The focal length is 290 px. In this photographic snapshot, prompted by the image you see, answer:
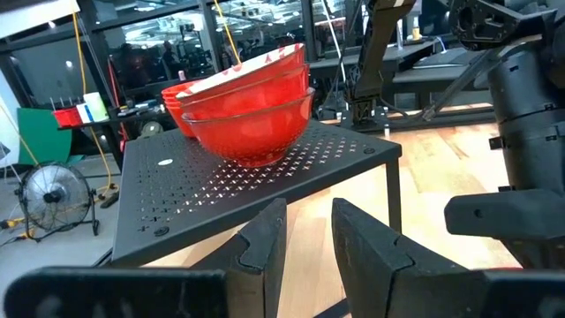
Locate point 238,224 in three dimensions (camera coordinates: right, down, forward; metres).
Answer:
(-0.032, 0.045, 0.200)

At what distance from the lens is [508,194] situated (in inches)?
6.99

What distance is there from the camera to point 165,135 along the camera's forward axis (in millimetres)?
433

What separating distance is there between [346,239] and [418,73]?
1226 millimetres

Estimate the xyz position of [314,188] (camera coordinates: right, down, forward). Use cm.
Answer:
(2.3, 2.1, 22.4)

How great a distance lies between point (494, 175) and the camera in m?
0.471

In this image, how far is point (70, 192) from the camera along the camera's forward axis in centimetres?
167.6

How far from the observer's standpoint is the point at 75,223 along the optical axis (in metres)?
1.730

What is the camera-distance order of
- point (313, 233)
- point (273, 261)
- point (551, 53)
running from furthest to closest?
point (313, 233), point (551, 53), point (273, 261)

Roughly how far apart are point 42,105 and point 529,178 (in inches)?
130.02

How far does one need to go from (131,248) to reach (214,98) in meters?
0.113

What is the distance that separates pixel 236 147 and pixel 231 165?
0.048 meters

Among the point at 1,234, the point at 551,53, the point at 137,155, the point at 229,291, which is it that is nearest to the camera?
the point at 229,291

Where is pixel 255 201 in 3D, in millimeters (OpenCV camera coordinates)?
(-21, 29, 205)

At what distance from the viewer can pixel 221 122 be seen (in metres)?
0.217

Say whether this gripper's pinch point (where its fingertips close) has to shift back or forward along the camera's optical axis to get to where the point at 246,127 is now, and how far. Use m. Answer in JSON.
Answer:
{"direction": "forward", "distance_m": 0.109}

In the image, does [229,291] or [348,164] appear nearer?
[229,291]

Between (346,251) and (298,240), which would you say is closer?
(346,251)

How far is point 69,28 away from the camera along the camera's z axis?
2258 millimetres

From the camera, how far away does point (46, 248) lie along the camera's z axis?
169.5 centimetres

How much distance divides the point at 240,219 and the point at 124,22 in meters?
2.597

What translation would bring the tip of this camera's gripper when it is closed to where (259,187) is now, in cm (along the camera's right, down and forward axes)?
(-3.0, 0.2, 11.5)

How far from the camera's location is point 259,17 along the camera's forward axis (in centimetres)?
244.1

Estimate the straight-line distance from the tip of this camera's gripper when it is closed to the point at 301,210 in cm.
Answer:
37.0

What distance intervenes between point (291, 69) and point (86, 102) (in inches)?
72.21

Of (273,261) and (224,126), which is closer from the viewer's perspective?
(273,261)

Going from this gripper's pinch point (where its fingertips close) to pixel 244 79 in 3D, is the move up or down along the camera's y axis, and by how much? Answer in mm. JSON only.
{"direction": "up", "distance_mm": 76}
